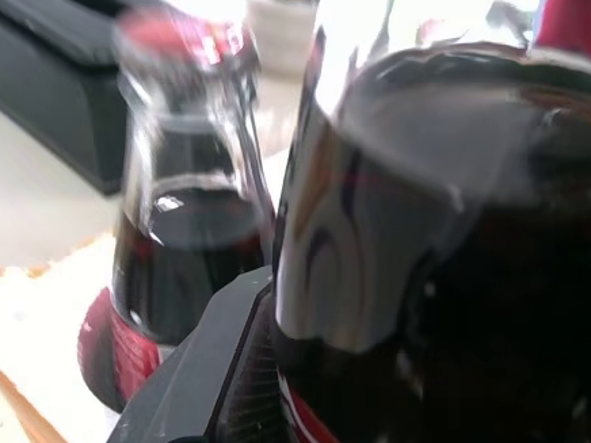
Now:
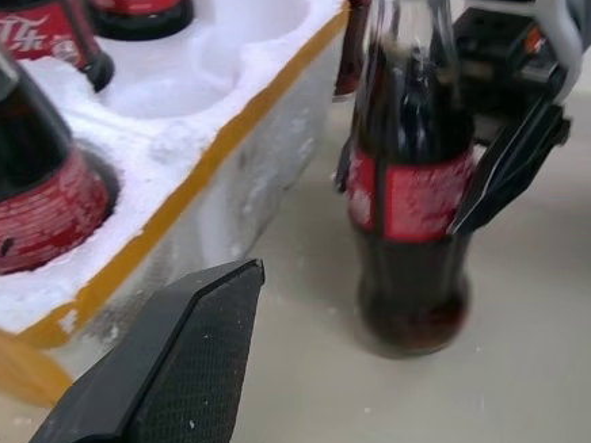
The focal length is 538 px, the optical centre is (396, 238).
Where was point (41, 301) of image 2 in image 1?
out of view
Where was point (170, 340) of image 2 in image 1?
on the gripper
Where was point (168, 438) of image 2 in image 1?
on the gripper
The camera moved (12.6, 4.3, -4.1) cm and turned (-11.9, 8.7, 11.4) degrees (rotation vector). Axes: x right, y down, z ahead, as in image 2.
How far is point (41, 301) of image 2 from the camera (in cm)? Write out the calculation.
In image 1: out of view, so can't triangulate
Depth by eye ≈ 15.9 cm
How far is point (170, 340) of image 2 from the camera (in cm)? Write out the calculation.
In image 1: it moves with the camera, so can't triangulate
Depth by eye ≈ 6.7 cm
